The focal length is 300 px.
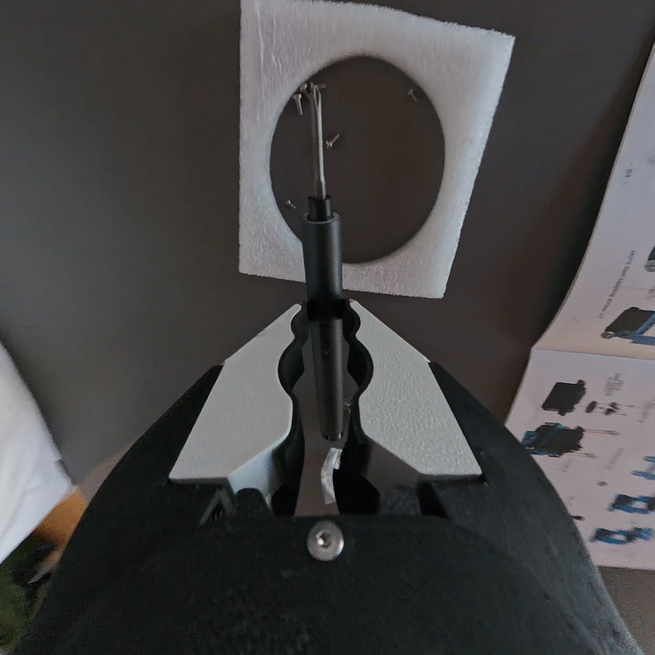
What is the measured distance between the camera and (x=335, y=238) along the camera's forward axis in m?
0.121

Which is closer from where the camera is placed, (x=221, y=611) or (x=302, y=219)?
(x=221, y=611)

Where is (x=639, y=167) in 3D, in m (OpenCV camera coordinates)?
(0.156, -0.080, 0.150)

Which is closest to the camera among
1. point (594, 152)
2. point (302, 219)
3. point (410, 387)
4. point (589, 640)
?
point (589, 640)

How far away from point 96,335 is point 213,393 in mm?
165

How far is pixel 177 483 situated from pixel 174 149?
16.3cm

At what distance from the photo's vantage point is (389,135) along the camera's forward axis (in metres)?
0.153

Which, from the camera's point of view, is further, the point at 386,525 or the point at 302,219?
the point at 302,219

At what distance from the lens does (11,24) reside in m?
0.139

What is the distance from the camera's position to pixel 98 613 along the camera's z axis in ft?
0.139

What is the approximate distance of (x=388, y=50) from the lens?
132 mm

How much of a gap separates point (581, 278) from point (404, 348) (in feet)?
0.444

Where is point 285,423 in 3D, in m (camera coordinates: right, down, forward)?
(-0.010, 0.024, 0.075)

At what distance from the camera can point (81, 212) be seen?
0.556ft

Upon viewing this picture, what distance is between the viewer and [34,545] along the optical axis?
1.712 m

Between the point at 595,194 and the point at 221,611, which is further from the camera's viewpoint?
the point at 595,194

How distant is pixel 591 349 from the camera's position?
0.621 ft

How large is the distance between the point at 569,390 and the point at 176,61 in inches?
11.61

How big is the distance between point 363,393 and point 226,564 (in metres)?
0.049

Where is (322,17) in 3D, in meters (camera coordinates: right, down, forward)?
(-0.002, -0.130, 0.127)

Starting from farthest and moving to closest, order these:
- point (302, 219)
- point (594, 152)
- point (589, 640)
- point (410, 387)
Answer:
1. point (594, 152)
2. point (302, 219)
3. point (410, 387)
4. point (589, 640)

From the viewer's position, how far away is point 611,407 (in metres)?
0.207

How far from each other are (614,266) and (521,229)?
52 mm
